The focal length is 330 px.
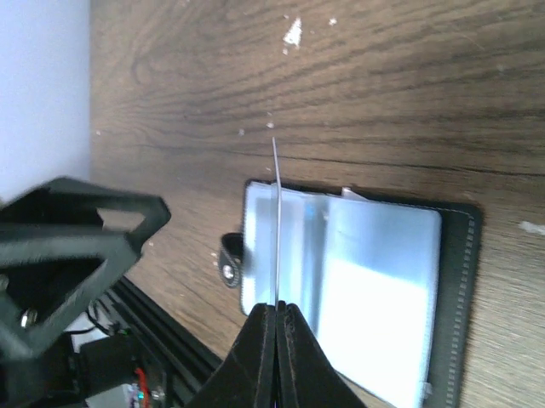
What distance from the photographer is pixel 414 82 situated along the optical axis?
6.05 inches

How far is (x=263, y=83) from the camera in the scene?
23.3 cm

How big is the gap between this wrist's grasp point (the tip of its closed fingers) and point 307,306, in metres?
0.106

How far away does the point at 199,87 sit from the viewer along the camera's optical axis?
0.298 m

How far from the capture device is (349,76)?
18.0 centimetres

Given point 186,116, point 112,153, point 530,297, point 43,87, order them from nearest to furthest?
1. point 530,297
2. point 186,116
3. point 112,153
4. point 43,87

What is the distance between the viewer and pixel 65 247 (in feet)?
0.468

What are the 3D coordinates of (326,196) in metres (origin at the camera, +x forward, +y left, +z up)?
(0.187, -0.031, 0.004)

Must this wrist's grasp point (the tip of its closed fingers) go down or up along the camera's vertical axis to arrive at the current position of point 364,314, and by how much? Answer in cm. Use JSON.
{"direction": "down", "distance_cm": 2.2}

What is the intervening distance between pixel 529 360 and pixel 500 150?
0.082 meters

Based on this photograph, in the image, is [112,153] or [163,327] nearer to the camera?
[163,327]

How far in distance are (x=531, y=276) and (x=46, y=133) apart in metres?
0.695

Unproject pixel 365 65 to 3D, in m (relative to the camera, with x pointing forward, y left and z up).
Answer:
(0.172, -0.050, 0.073)

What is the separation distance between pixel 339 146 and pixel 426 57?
6.0 centimetres

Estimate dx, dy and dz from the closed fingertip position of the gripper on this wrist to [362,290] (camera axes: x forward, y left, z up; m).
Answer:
(0.073, -0.045, -0.009)

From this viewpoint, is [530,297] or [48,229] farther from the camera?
[48,229]

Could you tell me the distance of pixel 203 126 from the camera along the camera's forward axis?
294 millimetres

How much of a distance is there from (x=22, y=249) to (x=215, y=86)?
191 mm

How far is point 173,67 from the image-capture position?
0.335 m

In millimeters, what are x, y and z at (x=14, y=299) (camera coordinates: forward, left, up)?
(153, 119, -45)

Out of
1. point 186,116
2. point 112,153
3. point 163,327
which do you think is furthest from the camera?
point 112,153

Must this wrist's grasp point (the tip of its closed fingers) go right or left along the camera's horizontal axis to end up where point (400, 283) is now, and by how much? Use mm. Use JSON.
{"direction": "right", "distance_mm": 58}

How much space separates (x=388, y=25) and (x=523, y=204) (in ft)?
0.337

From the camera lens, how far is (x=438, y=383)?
0.471 feet

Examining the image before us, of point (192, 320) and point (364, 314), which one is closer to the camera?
point (364, 314)

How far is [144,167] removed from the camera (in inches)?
15.82

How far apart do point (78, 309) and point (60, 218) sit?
0.211ft
